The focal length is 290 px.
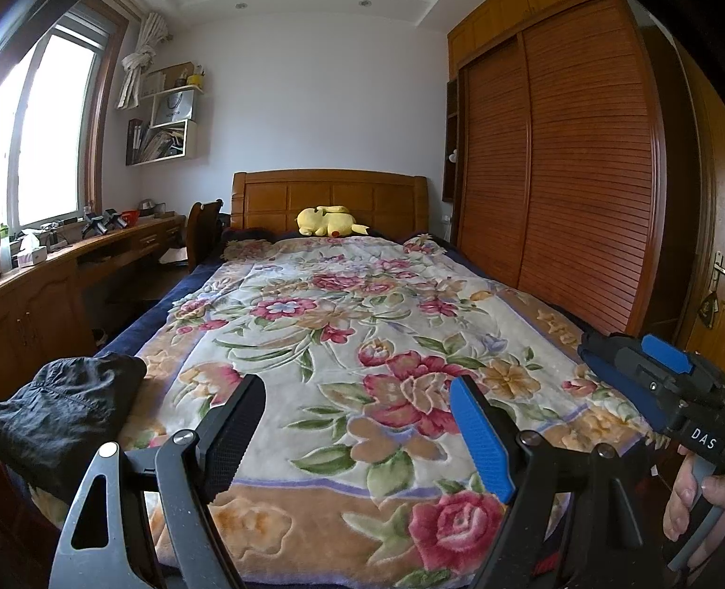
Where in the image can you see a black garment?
(59, 422)

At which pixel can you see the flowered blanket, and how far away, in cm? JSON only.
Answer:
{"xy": [364, 342], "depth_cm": 72.0}

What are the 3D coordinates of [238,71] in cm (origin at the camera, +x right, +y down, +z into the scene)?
(-88.9, -164.7, 150.3)

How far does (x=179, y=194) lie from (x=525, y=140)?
2.222 meters

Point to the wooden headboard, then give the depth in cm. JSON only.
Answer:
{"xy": [327, 192], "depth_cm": 190.0}

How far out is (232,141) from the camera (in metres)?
1.702

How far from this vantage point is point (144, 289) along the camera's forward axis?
3.820 ft

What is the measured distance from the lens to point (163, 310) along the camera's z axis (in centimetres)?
78.3

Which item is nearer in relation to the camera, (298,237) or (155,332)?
(155,332)

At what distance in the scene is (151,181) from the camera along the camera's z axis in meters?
1.651

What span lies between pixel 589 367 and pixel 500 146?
3.976ft

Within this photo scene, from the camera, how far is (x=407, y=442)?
1.332 ft

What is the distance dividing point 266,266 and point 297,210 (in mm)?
685

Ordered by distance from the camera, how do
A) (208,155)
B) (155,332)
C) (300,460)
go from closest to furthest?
(300,460)
(155,332)
(208,155)

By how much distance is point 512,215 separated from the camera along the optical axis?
4.153 ft

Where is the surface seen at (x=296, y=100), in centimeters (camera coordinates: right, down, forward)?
(-45.8, -137.8, 167.9)

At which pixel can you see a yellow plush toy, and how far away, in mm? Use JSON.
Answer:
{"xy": [329, 221], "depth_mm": 1780}

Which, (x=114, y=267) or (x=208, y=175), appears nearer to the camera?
(x=114, y=267)

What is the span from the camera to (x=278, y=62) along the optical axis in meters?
1.540

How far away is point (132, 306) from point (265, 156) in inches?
52.00

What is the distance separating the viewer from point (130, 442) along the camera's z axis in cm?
31.1
